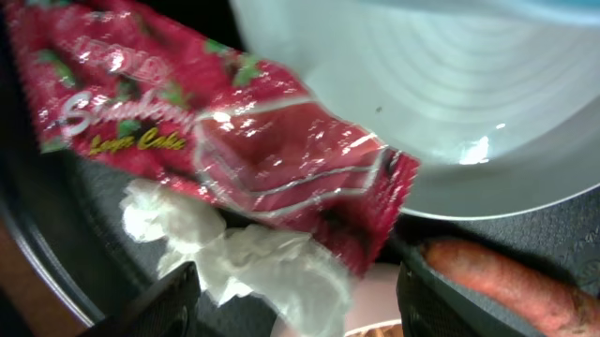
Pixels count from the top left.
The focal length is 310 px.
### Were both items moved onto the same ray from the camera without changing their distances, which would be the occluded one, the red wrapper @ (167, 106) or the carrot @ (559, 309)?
The carrot

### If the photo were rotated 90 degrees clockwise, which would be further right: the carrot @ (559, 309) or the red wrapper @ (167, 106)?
The red wrapper

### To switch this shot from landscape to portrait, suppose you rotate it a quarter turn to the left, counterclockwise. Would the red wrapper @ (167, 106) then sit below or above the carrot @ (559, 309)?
Below

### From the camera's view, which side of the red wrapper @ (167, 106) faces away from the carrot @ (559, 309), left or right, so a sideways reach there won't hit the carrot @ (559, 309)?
Left

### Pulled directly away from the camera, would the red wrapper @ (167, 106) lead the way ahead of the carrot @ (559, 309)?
No

